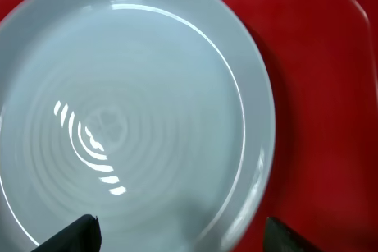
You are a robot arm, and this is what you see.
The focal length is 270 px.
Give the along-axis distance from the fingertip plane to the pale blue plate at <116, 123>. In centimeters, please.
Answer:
~7.5 cm
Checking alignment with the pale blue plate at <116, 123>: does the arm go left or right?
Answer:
left
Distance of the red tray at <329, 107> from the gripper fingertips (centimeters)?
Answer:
~10.0 cm
